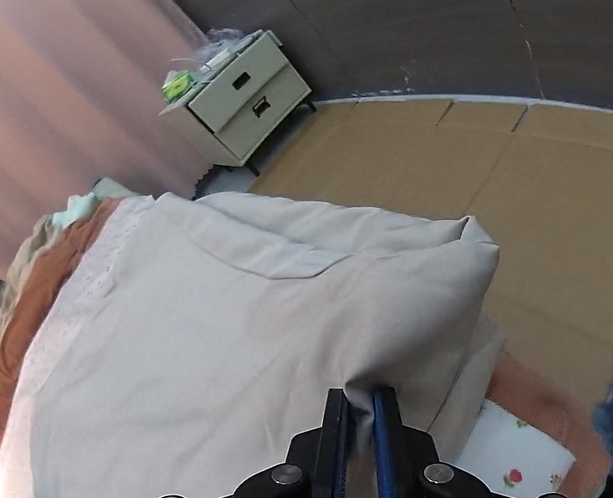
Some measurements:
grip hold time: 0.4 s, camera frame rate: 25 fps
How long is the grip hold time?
0.4 s
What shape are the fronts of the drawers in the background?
The drawer fronts are rectangular.
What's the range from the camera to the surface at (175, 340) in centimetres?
20.7cm.
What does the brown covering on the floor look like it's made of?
It looks like flattened cardboard sheets laid side by side.
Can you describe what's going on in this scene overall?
A black two-fingered gripper is pinching the edge of a pale grey-beige piece of fabric that lies over other cloth items. Behind it are a small two-drawer cabinet with some things on top, a pinkish curtain and a dark wall, with a brown covering across the floor.
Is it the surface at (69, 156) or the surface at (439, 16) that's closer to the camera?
The surface at (439, 16).
